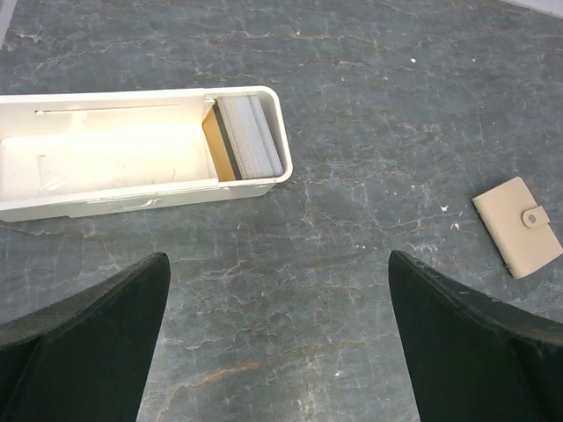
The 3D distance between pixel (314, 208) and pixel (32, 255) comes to 270 mm.
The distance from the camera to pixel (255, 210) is 395 mm.
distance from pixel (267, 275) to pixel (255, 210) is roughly 68 mm
